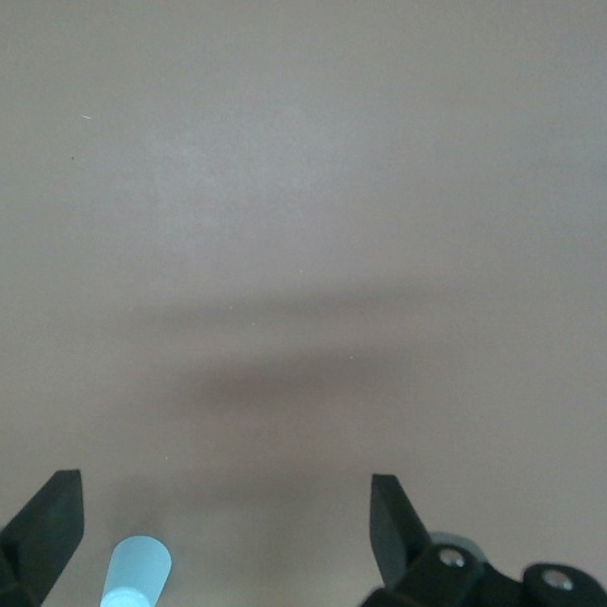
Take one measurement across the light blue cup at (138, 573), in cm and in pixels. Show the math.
Physical size: about 7.3 cm
Edges: (107, 567), (166, 580)
Apparent size = sqrt((166 - 107)^2 + (580 - 567)^2) = 60 px
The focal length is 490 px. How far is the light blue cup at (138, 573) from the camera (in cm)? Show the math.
Depth = focal length * physical size / apparent size = 490 * 7.3 / 60 = 59.6 cm
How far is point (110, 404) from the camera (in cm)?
58.6
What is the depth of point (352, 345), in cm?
58.0
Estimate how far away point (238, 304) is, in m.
0.569
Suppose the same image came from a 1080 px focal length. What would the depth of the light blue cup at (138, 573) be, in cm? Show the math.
Depth = focal length * physical size / apparent size = 1080 * 7.3 / 60 = 131.4 cm
